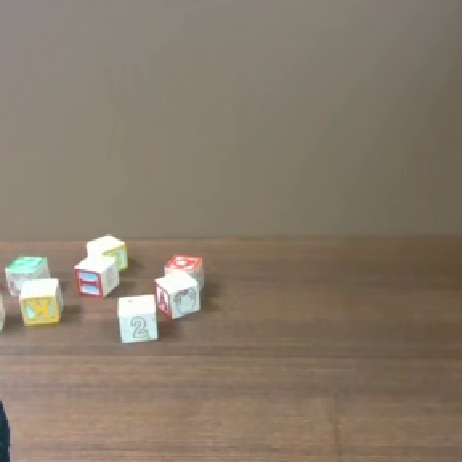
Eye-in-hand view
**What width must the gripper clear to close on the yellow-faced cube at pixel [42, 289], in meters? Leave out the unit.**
0.034

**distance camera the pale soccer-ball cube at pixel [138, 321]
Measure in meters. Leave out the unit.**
0.432

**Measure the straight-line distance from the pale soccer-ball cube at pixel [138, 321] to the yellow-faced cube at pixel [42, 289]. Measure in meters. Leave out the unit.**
0.101

